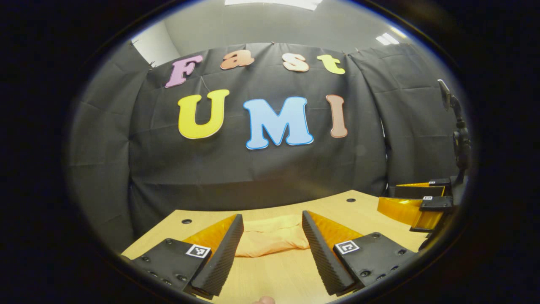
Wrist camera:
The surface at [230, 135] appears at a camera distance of 78.5 centimeters.
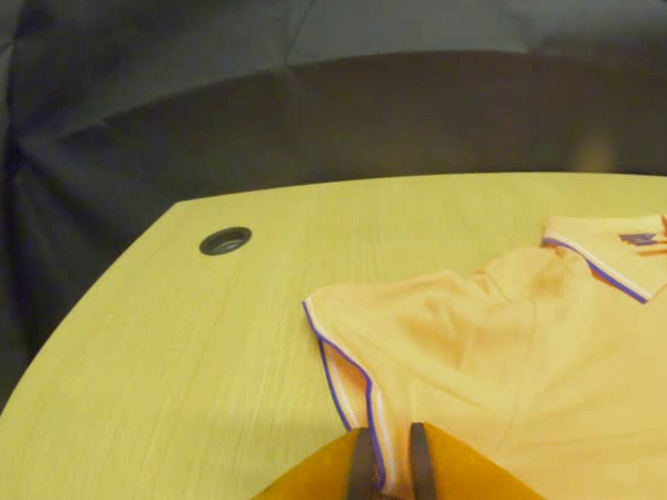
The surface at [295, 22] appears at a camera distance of 41.2 centimeters.
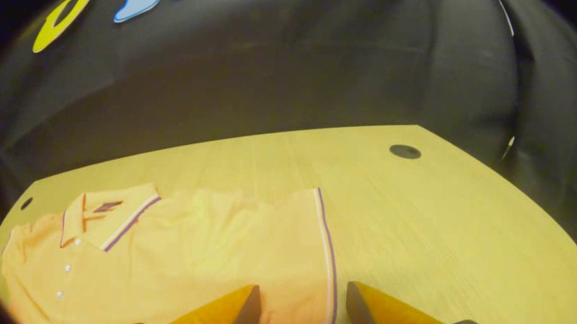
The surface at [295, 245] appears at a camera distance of 17.2 centimeters.
